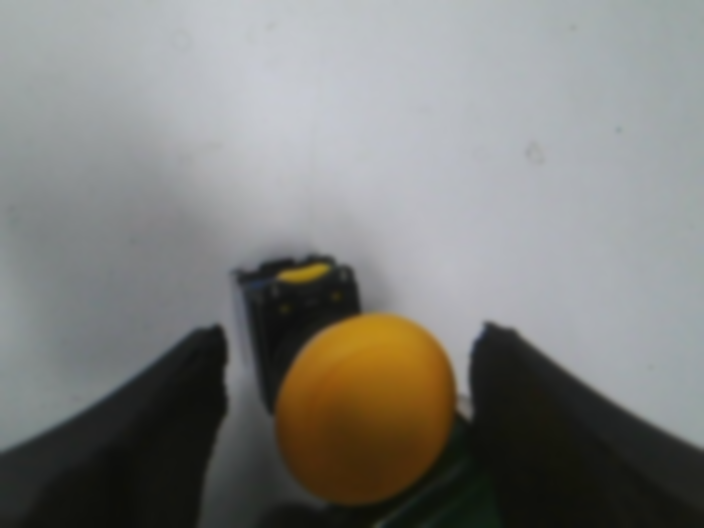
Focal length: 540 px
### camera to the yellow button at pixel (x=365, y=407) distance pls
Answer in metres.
0.106

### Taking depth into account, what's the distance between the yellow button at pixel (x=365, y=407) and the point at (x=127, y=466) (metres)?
0.050

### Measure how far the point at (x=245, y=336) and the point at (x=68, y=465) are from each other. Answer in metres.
0.095

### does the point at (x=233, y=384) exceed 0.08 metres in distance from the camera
Yes

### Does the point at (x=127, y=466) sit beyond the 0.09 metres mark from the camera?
No

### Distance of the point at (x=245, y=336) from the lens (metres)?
0.156

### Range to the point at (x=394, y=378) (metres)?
0.107

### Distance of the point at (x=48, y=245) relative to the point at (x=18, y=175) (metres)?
0.020

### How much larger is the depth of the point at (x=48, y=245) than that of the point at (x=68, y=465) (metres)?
0.088

